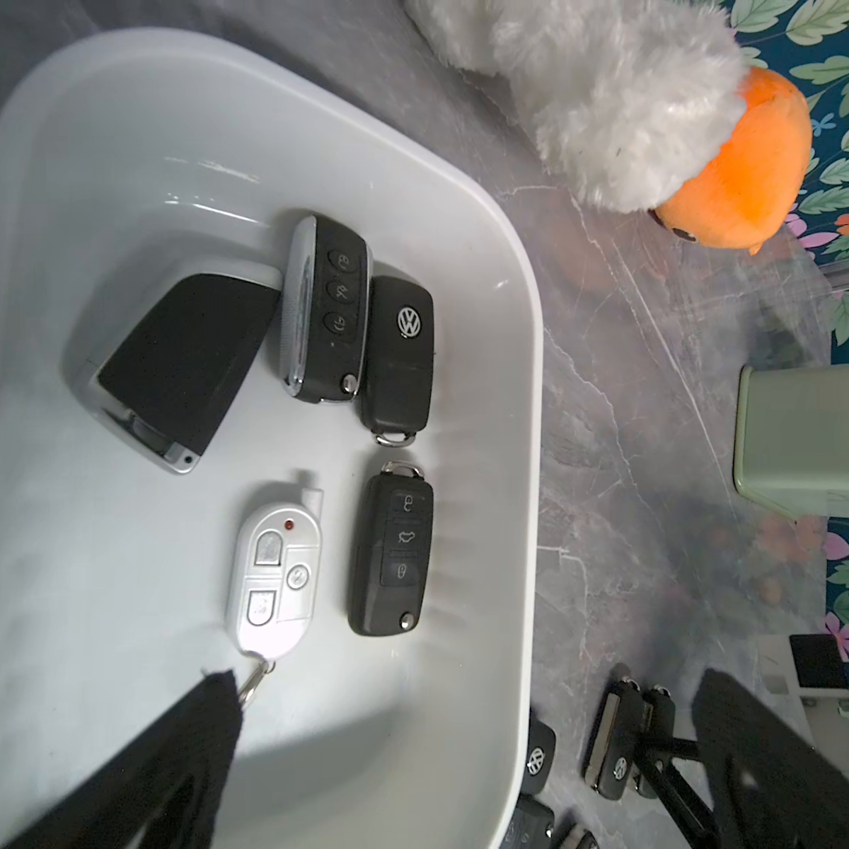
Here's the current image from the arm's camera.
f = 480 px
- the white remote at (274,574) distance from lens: 17.7 cm.
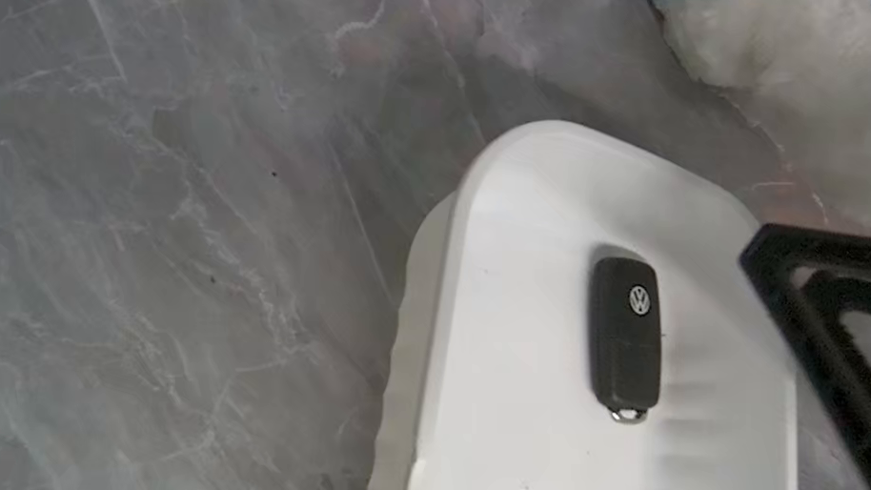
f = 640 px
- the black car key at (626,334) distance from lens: 28.5 cm.
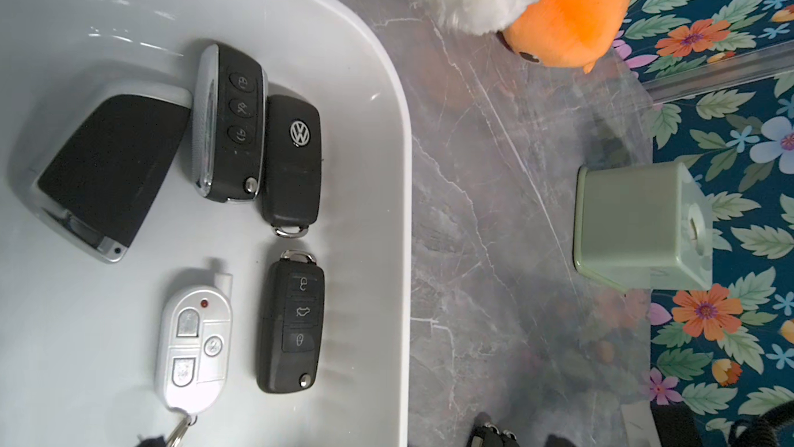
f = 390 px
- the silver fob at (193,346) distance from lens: 17.4 cm.
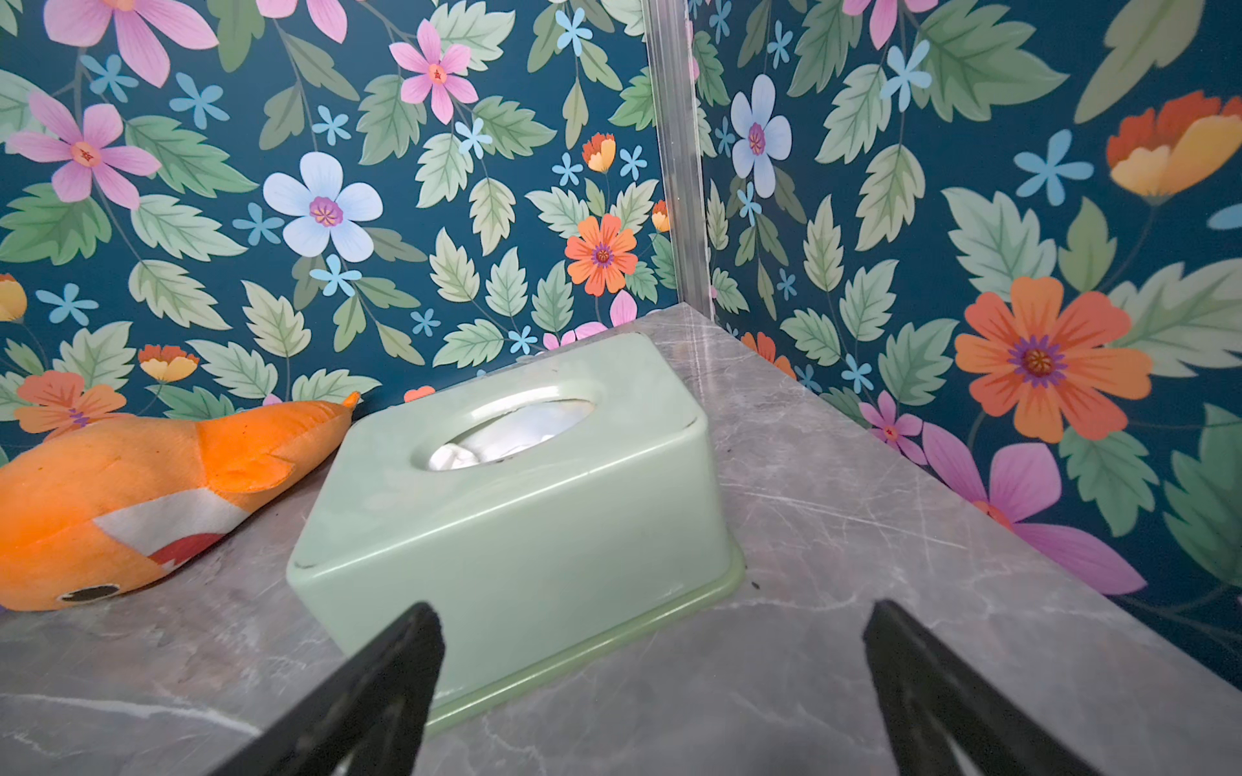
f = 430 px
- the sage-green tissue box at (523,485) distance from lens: 17.4 cm.
